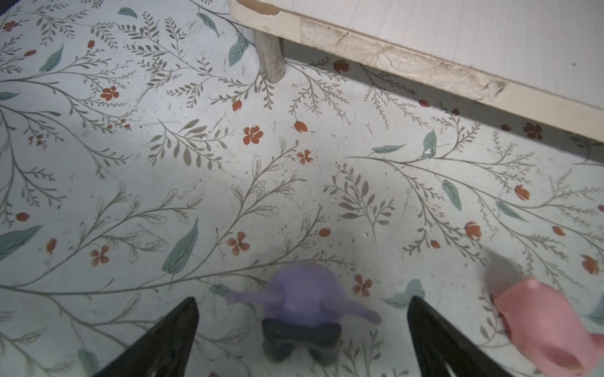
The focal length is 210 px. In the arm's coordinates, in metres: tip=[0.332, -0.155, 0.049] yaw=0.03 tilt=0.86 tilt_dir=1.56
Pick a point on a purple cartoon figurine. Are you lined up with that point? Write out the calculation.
Purple cartoon figurine: at (305, 303)
Spot straight below the gripper: (300, 311)
Error right in the image: about 0.001 m
Error up in the image: about 0.004 m
Image right, in the arm's axes = (cos(yaw), sin(yaw)) = (cos(0.03), sin(0.03)) = (1.000, 0.030)
Image up, in the arm's axes = (-sin(yaw), cos(yaw)) = (-0.030, 1.000)
Move = error right * image right + error up * image up = 0.001 * (1.000, 0.030) + 0.004 * (-0.030, 1.000) = (0.001, 0.004) m
Goal = tip + move = (0.332, -0.155) + (0.001, 0.004) = (0.333, -0.151) m
Length of the move = sqrt(0.001^2 + 0.004^2) = 0.004 m
Lined up (within 0.02 m)? 0.004 < 0.02, so yes
